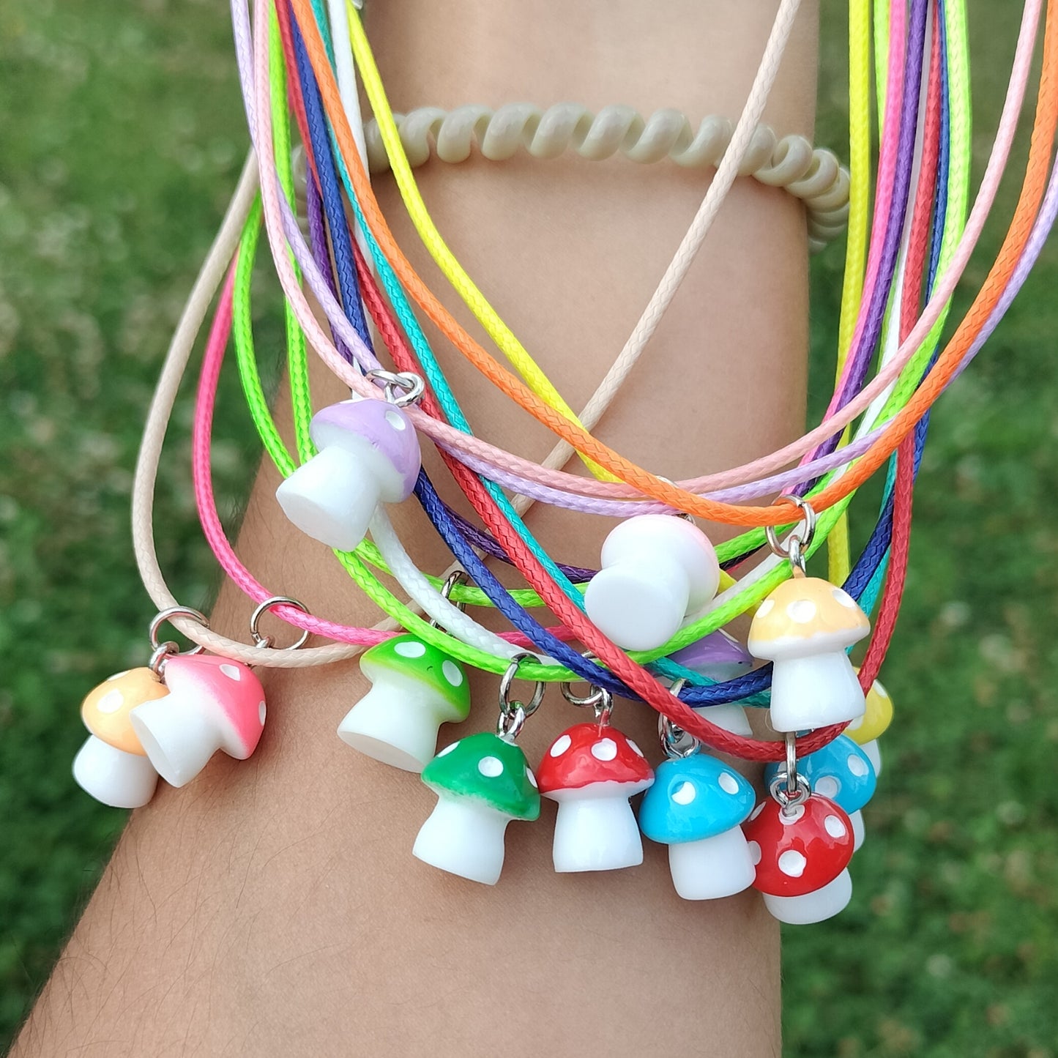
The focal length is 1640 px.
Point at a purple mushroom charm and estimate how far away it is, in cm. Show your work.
Location: (351, 471)
Opposite edges: (306, 534), (398, 408)
Span in pixels = √((398 − 306)² + (534 − 408)²) = 156 px
True span ≈ 1.7 cm
Distance from the camera = focal length × true span ÷ span in pixels = 1640 × 1.7 ÷ 156 = 17.9 cm
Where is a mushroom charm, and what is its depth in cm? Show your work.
Location: (475, 805)
Opposite edges: (453, 873), (497, 735)
Span in pixels = √((497 − 453)² + (873 − 735)²) = 145 px
True span ≈ 1.6 cm
Distance from the camera = focal length × true span ÷ span in pixels = 1640 × 1.6 ÷ 145 = 18.1 cm
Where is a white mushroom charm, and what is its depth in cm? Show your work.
Location: (810, 653)
Opposite edges: (802, 577), (817, 727)
Span in pixels = √((817 − 802)² + (727 − 577)²) = 151 px
True span ≈ 1.7 cm
Distance from the camera = focal length × true span ÷ span in pixels = 1640 × 1.7 ÷ 151 = 18.5 cm
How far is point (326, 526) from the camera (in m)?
0.181
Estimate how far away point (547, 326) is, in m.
0.214
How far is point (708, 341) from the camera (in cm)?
21.7
